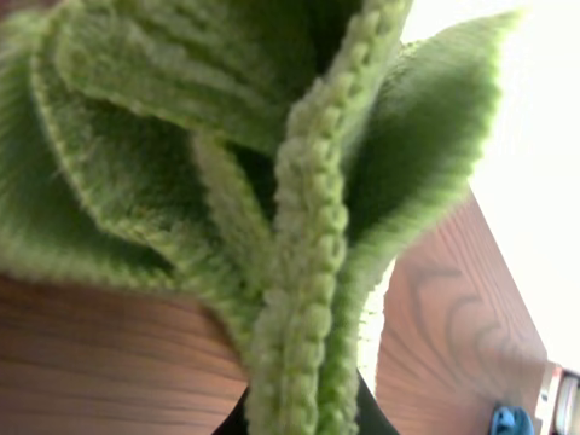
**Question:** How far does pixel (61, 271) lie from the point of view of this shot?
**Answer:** 10.5 centimetres

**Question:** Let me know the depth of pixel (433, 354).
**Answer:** 32.0 centimetres

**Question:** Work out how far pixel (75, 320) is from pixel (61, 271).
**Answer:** 1.4 centimetres

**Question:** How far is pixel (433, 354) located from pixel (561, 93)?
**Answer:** 21.6 centimetres

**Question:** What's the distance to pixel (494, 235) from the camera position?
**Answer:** 42.4 centimetres

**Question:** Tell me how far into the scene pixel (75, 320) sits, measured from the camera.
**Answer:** 10.5 centimetres

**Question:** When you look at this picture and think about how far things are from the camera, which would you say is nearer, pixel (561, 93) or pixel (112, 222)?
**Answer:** pixel (112, 222)

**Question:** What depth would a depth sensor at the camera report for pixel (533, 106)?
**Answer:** 26.3 centimetres

